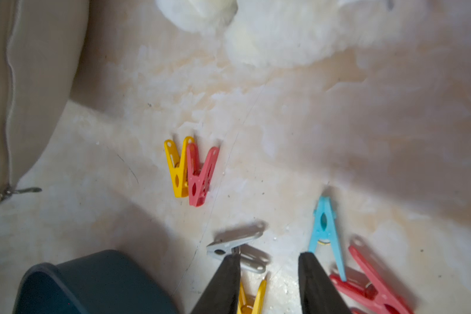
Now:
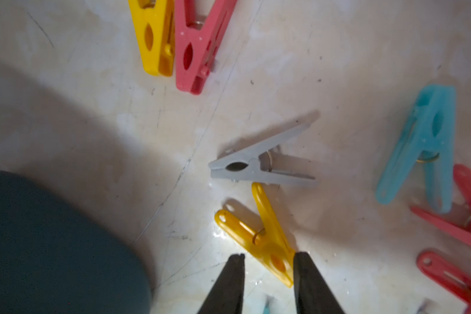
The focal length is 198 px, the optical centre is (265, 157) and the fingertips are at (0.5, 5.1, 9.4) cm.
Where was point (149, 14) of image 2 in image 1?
[176, 170]
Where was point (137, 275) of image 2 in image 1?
out of view
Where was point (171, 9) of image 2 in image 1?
[186, 166]
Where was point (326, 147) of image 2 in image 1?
[273, 233]
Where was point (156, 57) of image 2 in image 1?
[180, 189]
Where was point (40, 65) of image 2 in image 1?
[132, 192]
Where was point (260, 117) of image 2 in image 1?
[235, 215]
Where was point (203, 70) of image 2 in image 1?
[202, 194]
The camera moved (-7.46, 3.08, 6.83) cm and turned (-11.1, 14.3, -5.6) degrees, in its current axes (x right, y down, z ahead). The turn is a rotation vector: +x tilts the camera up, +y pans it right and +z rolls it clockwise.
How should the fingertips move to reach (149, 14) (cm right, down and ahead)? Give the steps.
In image 1: (176, 170)
Lens distortion: small, but non-square pixels can throw off triangulation
Depth: about 9.5 cm
Right of the camera: about -5.7 cm
Down from the camera: about -6.4 cm
Offset = (right, down, depth) - fingertips = (-5.7, -6.4, 9.5) - (0.5, 5.1, 9.4) = (-6.2, -11.5, 0.1) cm
Between the fingers? no
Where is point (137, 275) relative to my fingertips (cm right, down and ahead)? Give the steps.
In image 1: out of view, so can't triangulate
Depth: about 11.7 cm
Right of the camera: about -7.6 cm
Down from the camera: about 6.6 cm
Offset = (right, down, depth) - fingertips = (-7.6, 6.6, 11.7) - (0.5, 5.1, 9.4) = (-8.1, 1.5, 2.3) cm
Between the fingers? no
